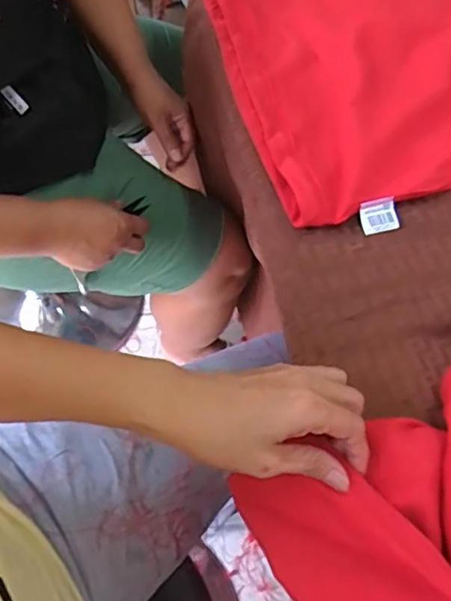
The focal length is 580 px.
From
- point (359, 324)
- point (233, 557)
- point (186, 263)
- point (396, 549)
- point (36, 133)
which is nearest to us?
point (396, 549)

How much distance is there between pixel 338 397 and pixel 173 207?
421 mm

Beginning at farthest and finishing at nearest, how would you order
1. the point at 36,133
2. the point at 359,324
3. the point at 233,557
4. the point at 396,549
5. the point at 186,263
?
the point at 233,557 → the point at 186,263 → the point at 36,133 → the point at 359,324 → the point at 396,549

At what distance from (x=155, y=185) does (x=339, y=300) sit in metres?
0.34

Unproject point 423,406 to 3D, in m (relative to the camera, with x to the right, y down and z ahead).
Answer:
(0.156, 0.083, 0.446)

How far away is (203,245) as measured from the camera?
2.427 ft

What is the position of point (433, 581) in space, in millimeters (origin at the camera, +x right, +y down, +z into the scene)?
(127, 171, 350)

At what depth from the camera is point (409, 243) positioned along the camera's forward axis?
1.676 feet

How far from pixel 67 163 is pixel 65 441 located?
28.9 cm

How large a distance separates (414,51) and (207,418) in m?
0.47

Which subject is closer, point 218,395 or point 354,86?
point 218,395

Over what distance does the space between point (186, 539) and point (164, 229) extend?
356 millimetres

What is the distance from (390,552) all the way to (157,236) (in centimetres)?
46.7

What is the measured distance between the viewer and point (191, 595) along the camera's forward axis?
585 millimetres

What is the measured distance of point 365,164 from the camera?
52.8cm

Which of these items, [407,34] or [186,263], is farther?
[186,263]

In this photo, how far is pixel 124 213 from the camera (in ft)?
2.08

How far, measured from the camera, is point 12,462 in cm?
52.2

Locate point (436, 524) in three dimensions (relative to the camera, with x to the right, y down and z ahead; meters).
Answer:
(0.138, 0.146, 0.374)

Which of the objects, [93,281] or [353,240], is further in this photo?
[93,281]

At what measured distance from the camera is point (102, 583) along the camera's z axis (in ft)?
1.67

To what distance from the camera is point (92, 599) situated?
0.50 metres

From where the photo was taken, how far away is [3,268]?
691 mm
